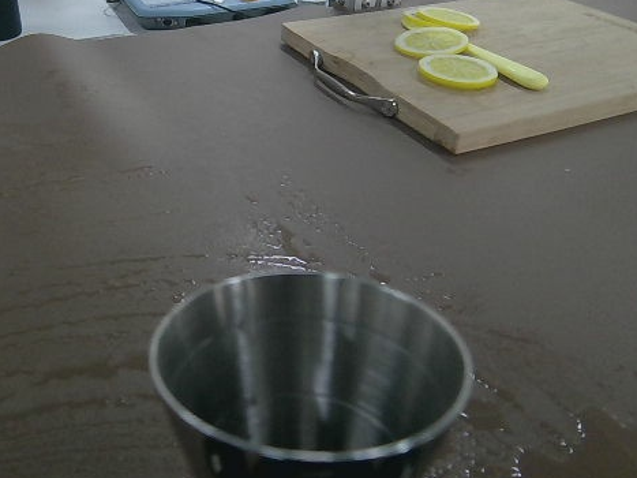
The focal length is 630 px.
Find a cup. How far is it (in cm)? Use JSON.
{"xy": [313, 387], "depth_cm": 20.1}
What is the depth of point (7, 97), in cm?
48.1
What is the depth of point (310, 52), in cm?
54.1
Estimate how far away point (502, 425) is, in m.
0.242
